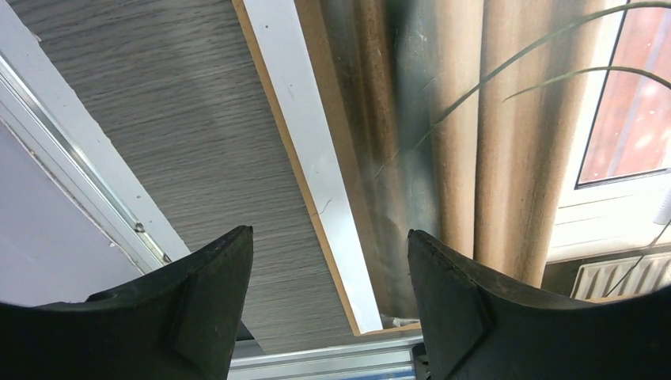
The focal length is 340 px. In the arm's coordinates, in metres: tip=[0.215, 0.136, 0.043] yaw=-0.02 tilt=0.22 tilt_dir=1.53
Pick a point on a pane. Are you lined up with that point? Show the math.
Pane: at (632, 124)
Spot straight below the gripper: (330, 192)
Error right in the picture ≈ 0.135 m
Error up in the picture ≈ 0.037 m
Picture right, in the arm's axes = (cos(yaw), sin(yaw)) = (cos(-0.02), sin(-0.02)) = (1.000, -0.020)
Picture up, in the arm's axes = (-sin(yaw), cos(yaw)) = (0.020, 1.000)
Move = error right · picture right + error up · picture up = 0.135 · (1.000, -0.020) + 0.037 · (0.020, 1.000) = (0.136, 0.034) m
Goal = tip + move = (0.215, 0.136) + (0.136, 0.034) = (0.351, 0.170) m
Distance to move = √(0.136² + 0.034²) = 0.140 m
Lined up (within 0.02 m)? 0.140 ≥ 0.02, so no
